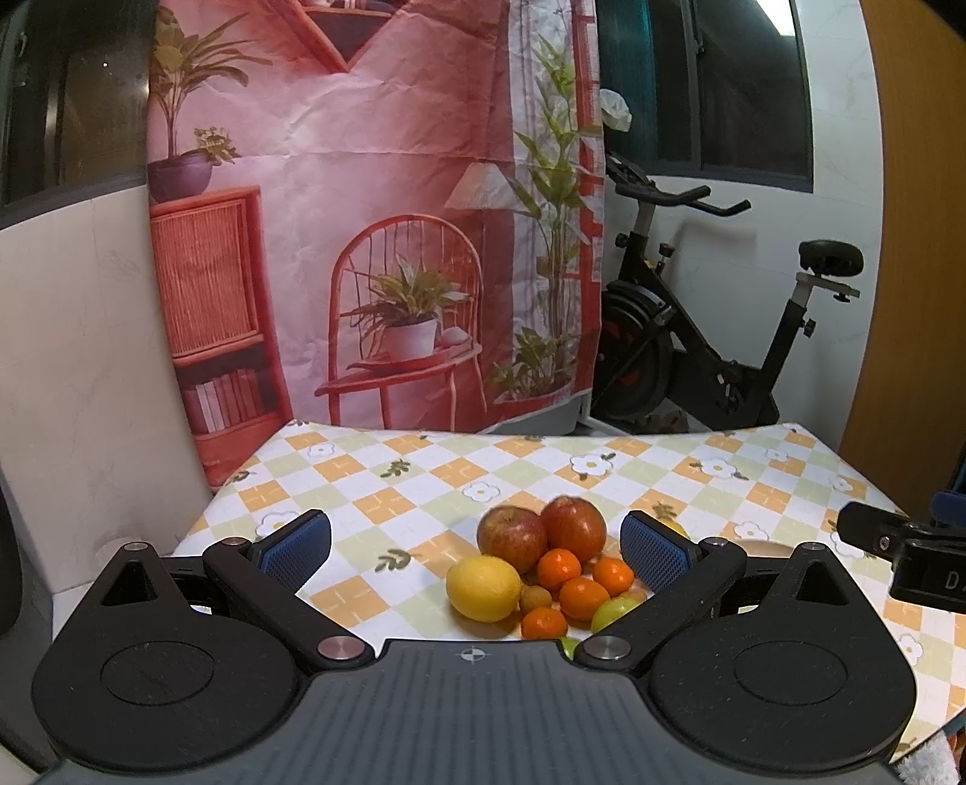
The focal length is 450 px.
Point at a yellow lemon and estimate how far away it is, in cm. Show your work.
Position in the image: (483, 587)
Edges: (445, 589), (521, 589)
Apparent span = 521 − 445 = 76 px
Physical span ≈ 6.1 cm
Depth = focal length × physical span ÷ apparent span = 450 × 6.1 ÷ 76 = 36.1 cm
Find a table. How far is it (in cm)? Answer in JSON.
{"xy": [423, 476], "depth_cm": 56.9}
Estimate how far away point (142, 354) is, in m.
0.893
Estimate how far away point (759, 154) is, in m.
1.209
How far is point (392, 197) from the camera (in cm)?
88.9
